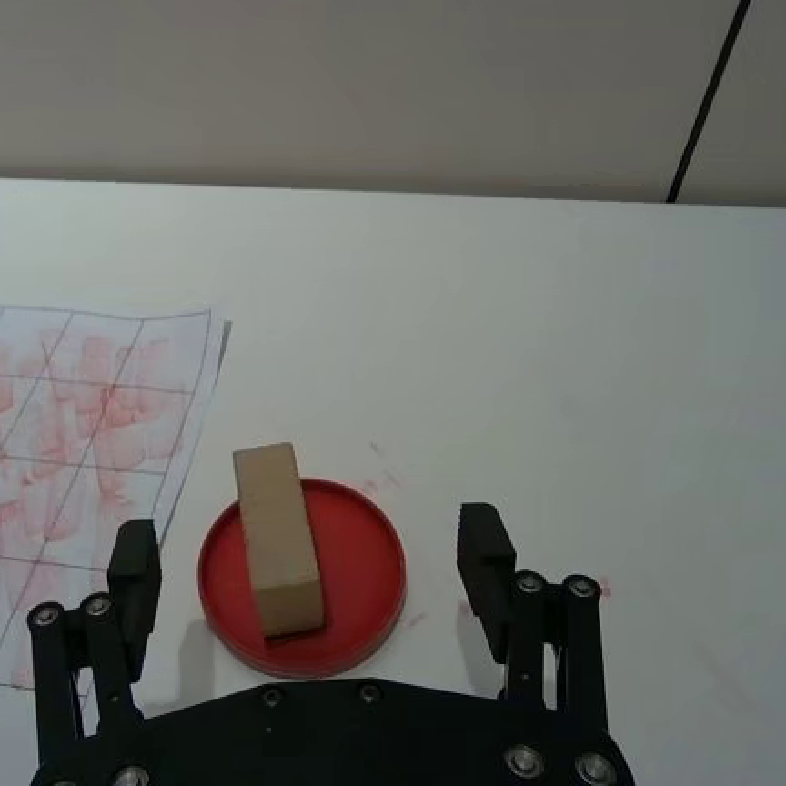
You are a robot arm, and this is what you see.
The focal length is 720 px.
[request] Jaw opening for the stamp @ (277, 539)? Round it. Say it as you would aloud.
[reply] two centimetres
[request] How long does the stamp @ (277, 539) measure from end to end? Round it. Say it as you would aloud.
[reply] six centimetres
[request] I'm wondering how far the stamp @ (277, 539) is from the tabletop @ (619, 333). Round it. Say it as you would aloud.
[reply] eighteen centimetres
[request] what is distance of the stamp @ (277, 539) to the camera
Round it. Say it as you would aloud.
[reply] twenty centimetres
